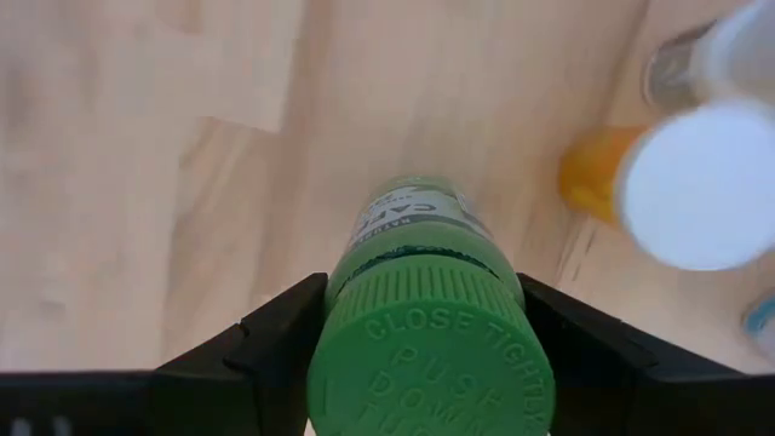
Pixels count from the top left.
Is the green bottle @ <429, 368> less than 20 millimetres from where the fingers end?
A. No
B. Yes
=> A
